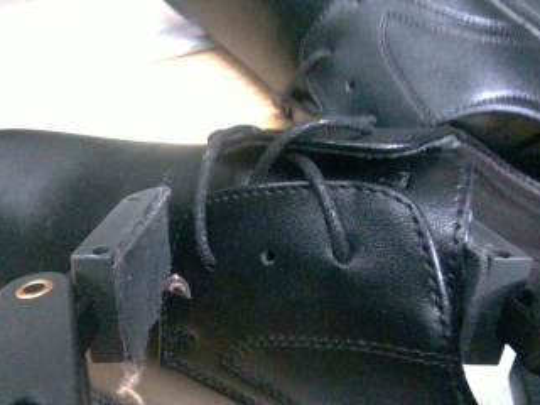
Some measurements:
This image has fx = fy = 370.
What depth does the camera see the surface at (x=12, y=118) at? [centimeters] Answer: 20.3 cm.
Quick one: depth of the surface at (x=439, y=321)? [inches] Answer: 3.1 in.
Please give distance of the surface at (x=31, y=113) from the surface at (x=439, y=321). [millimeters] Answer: 231 mm.
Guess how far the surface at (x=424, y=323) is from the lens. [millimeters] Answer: 80 mm.
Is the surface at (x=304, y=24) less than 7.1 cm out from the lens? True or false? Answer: False.
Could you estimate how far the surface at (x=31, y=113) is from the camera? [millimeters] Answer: 207 mm.
